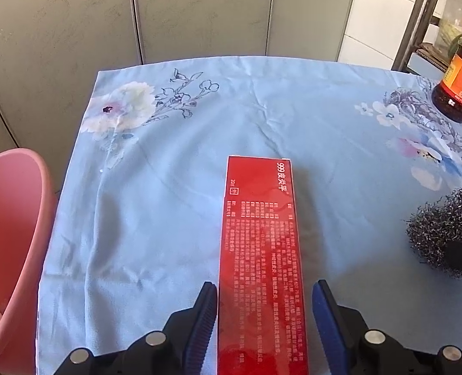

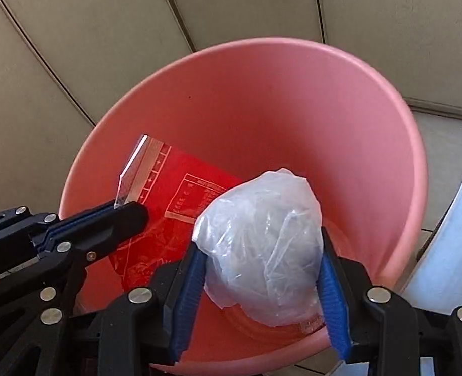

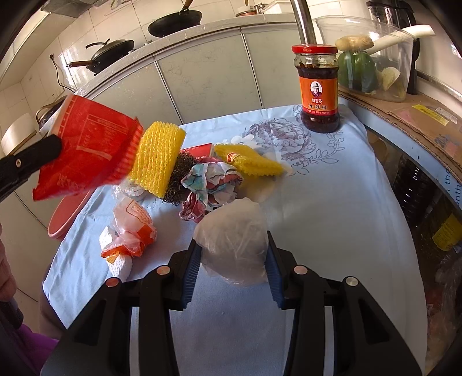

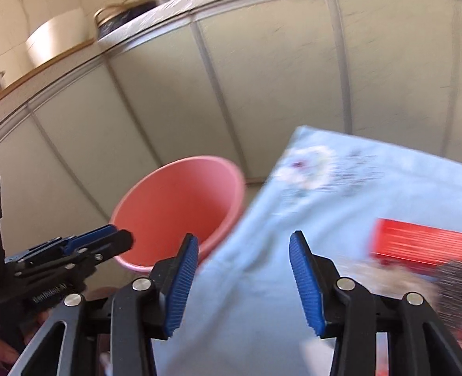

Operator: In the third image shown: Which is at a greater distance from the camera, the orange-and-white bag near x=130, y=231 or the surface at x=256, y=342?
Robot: orange-and-white bag near x=130, y=231
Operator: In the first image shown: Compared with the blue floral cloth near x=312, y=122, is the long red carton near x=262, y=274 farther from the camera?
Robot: no
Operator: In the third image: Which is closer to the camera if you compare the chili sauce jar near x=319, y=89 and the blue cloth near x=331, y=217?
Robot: blue cloth
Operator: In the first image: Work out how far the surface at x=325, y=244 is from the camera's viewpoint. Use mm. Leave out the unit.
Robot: 158
